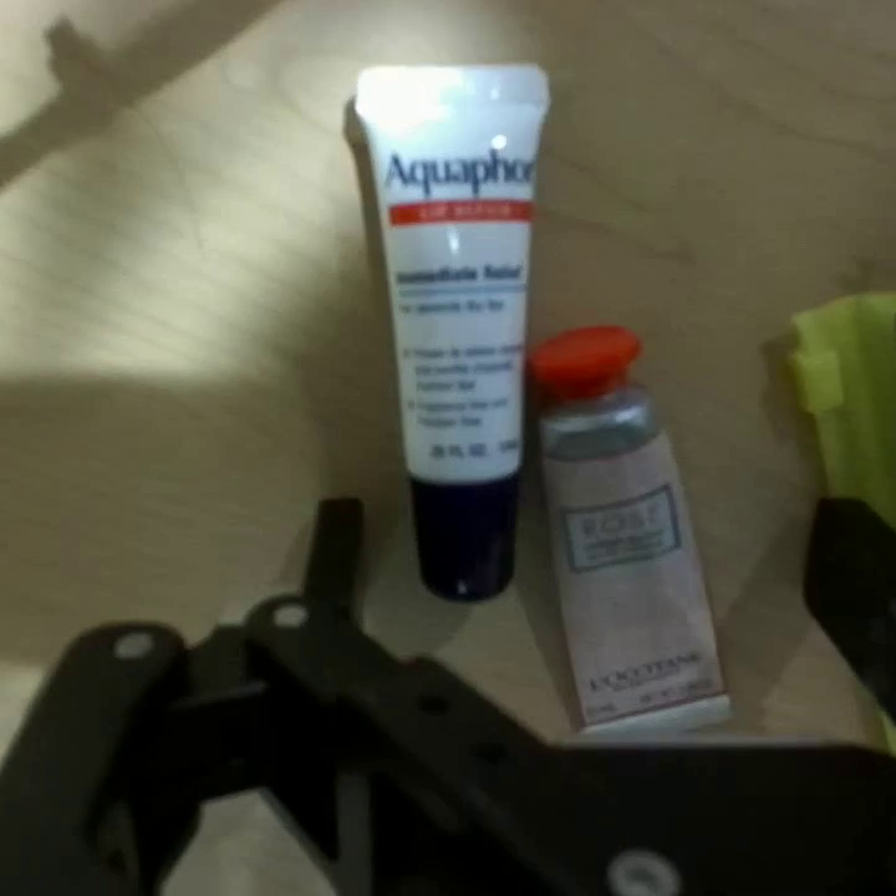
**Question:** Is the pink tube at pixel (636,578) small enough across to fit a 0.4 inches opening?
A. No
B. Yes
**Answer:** A.

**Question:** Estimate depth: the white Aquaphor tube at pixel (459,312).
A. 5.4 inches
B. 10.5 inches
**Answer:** A.

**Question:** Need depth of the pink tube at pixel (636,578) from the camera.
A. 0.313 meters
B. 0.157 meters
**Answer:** B.

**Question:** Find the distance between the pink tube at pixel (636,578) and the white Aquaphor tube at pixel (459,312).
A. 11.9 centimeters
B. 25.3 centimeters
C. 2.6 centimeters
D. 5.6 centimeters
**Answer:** D.

